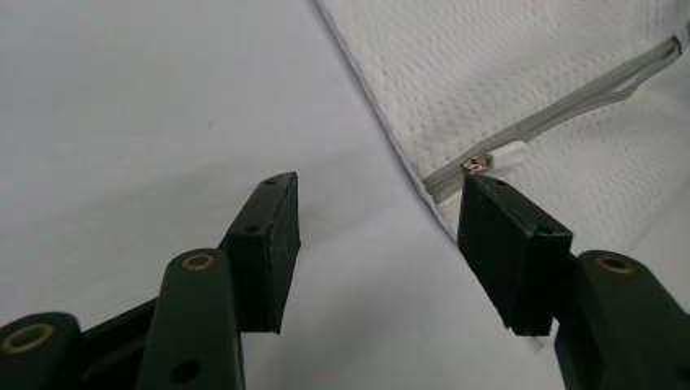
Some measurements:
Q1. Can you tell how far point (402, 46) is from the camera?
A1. Around 6.8 in.

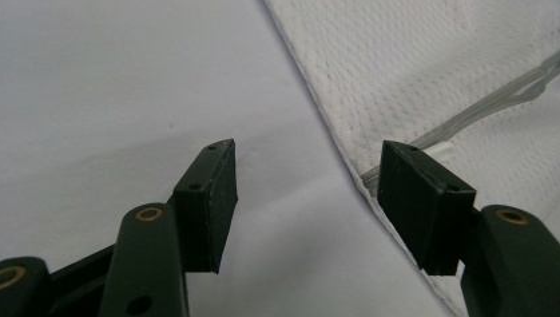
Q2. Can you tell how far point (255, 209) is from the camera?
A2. Around 4.8 in.

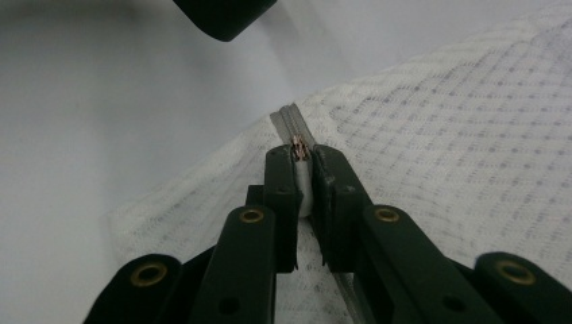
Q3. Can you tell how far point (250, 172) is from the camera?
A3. Around 4.3 in.

